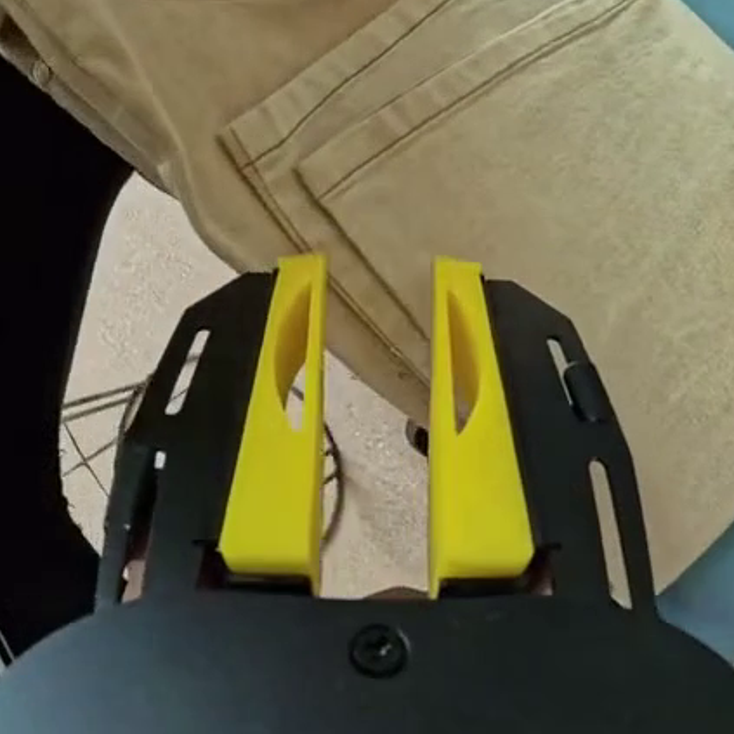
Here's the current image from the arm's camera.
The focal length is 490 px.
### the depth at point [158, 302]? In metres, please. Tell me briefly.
Roughly 0.916 m from the viewpoint.

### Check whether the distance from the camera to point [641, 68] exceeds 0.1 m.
yes

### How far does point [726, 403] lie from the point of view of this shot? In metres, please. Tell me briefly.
Maybe 0.238 m.

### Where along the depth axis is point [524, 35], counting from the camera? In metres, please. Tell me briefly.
0.222 m.

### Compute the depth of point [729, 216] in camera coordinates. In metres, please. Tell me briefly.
Its depth is about 0.226 m.

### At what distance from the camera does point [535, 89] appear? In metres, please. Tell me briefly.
About 0.229 m.

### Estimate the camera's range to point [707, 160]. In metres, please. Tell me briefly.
0.223 m or so.

